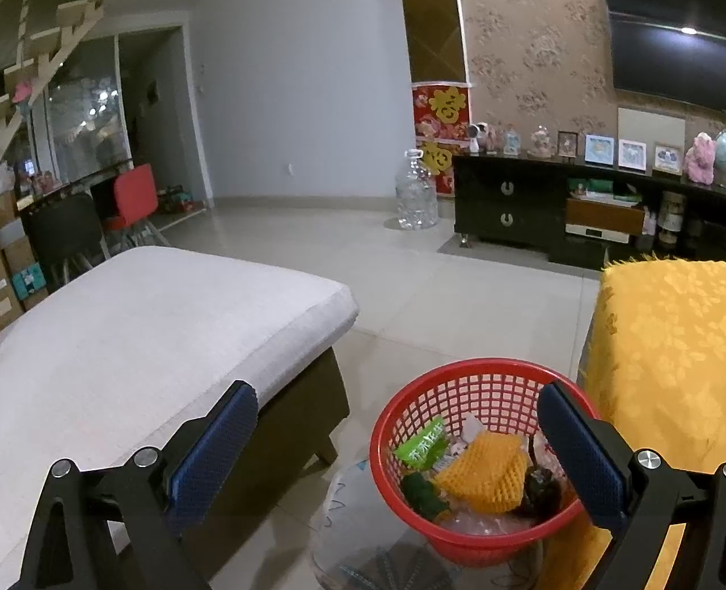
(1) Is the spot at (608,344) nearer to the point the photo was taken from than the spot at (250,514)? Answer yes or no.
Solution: Yes
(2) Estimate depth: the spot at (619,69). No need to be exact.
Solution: Approx. 96 cm
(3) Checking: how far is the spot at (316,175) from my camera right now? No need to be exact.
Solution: Approx. 243 cm
